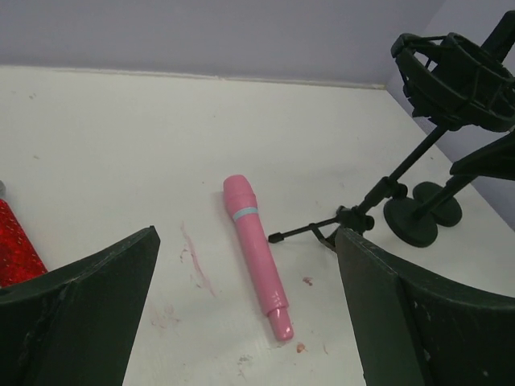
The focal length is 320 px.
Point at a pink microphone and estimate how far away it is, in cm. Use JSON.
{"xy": [238, 195], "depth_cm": 44.8}
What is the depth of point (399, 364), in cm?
8.4
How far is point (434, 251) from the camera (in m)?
0.573
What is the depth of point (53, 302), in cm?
7.6
